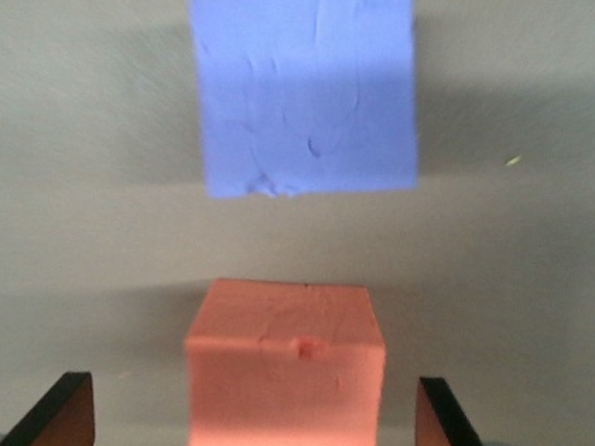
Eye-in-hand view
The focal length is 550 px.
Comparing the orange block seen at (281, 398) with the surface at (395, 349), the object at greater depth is the surface at (395, 349).
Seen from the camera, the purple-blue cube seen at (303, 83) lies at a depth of 15.8 cm.
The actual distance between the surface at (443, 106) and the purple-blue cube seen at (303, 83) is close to 8.0 cm.
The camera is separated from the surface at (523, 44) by 21.0 cm.
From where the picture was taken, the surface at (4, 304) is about 23.1 cm away.
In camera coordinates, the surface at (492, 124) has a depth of 21.7 cm.
